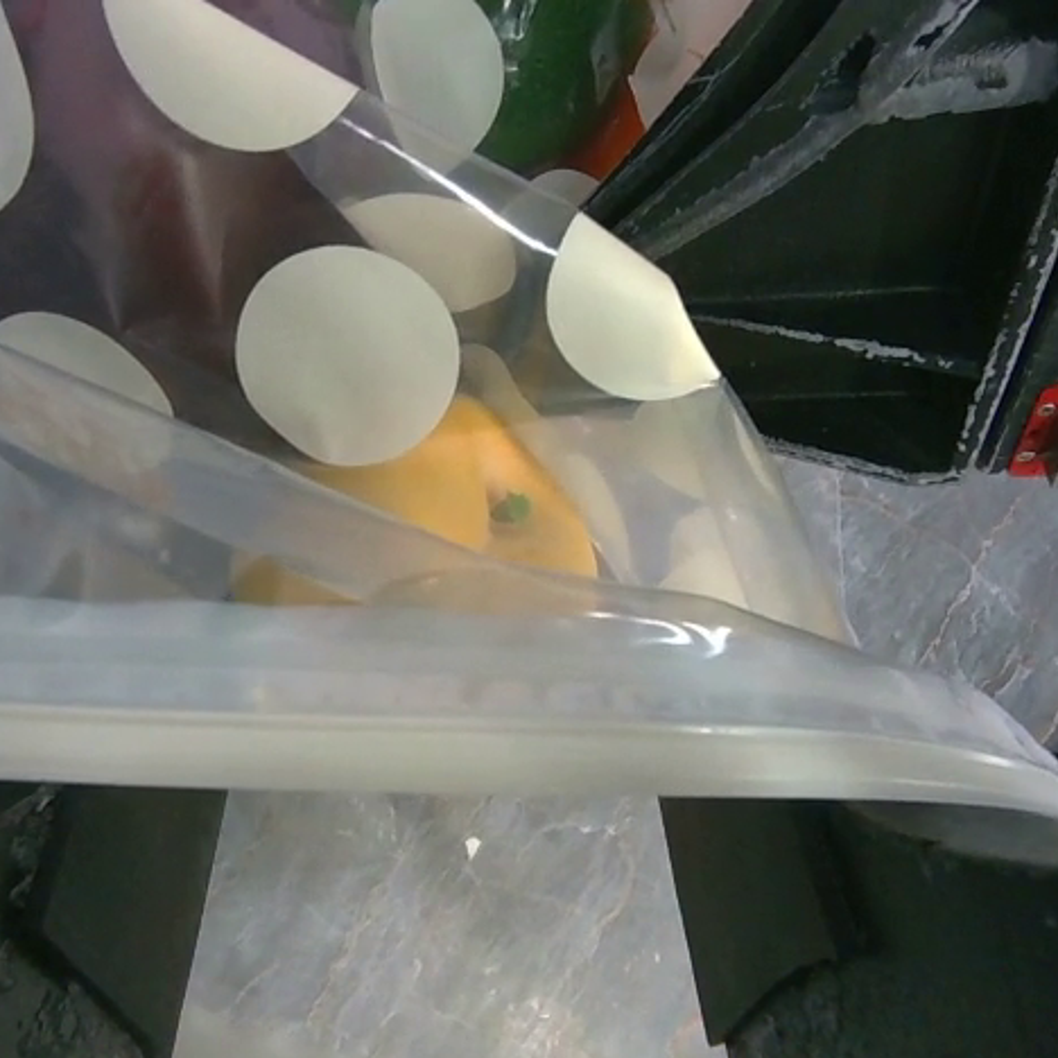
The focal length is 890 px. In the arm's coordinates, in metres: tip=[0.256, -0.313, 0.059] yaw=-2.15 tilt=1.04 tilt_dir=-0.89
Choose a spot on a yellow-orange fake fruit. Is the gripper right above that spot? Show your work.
Yellow-orange fake fruit: at (471, 484)
Spot straight below the gripper: (341, 646)
Offset right in the image ~ -0.005 m (as if seen from straight overhead; perspective puts the point's pixel right of the landing spot)
Offset up in the image ~ 0.026 m
Image right, in the arm's axes = (cos(yaw), sin(yaw)) = (cos(-2.15), sin(-2.15)) = (-0.547, -0.837)
Image up, in the arm's axes = (-sin(yaw), cos(yaw)) = (0.837, -0.547)
Move = offset right * image right + offset up * image up = -0.005 * (-0.547, -0.837) + 0.026 * (0.837, -0.547) = (0.024, -0.010) m
New position = tip + move = (0.256, -0.313) + (0.024, -0.010) = (0.280, -0.323) m
Distance to move = sqrt(0.024**2 + (-0.010)**2) = 0.026 m
Lined up (within 0.02 m)? 0.026 >= 0.02, so no
